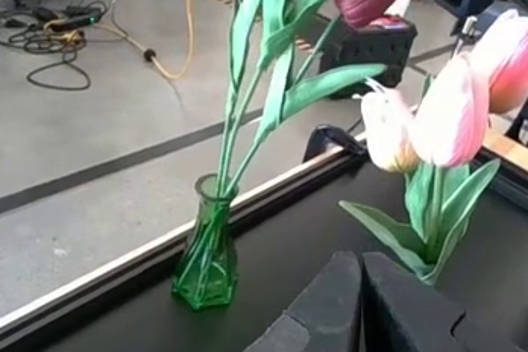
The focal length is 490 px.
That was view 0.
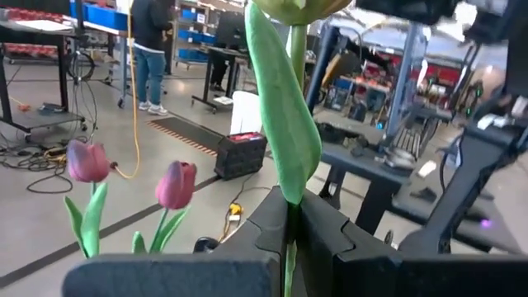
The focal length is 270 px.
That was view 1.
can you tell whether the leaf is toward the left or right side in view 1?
Left.

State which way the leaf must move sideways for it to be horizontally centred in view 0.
Left.

